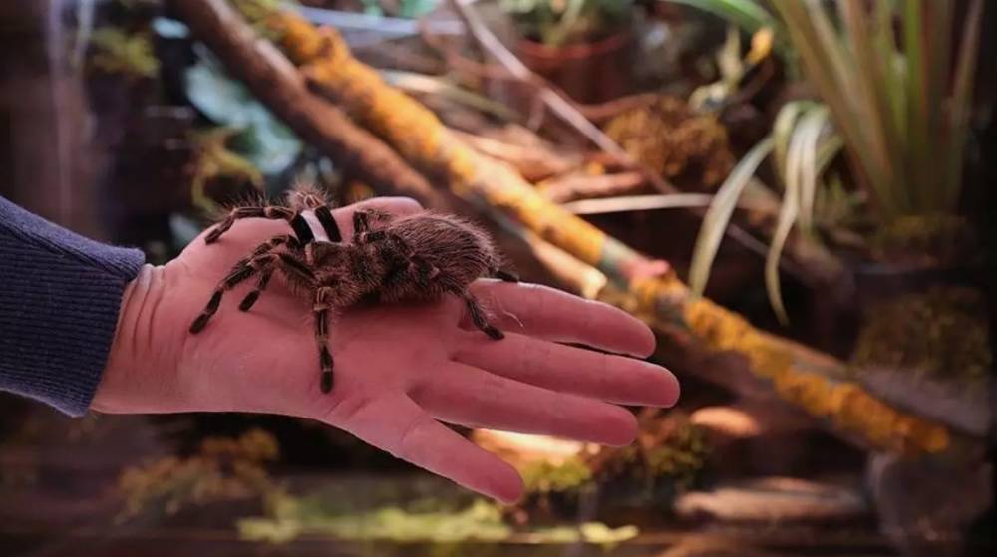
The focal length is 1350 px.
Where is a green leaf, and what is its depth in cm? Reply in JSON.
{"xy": [723, 214], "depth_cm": 66.4}
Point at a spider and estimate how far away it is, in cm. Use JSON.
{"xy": [358, 262], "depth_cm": 45.0}
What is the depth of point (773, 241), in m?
0.664
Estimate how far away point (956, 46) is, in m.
0.665
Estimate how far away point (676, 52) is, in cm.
67.2
